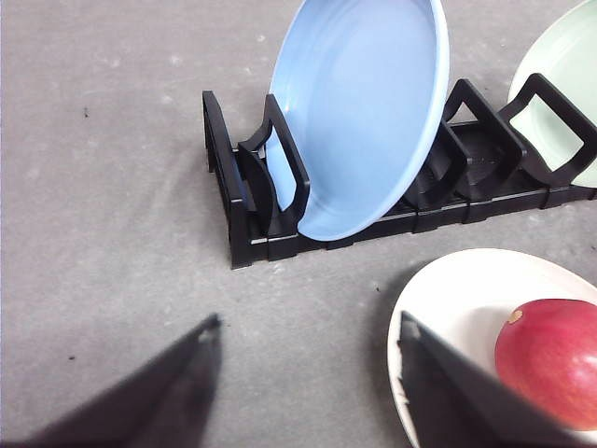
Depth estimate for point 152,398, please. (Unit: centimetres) 8.0cm
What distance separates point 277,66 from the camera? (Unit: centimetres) 37.8cm
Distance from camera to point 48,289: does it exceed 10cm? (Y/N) Y
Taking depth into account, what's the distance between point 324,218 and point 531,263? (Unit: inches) 6.8in
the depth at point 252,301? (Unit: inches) 12.5in
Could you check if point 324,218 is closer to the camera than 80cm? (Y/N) Y
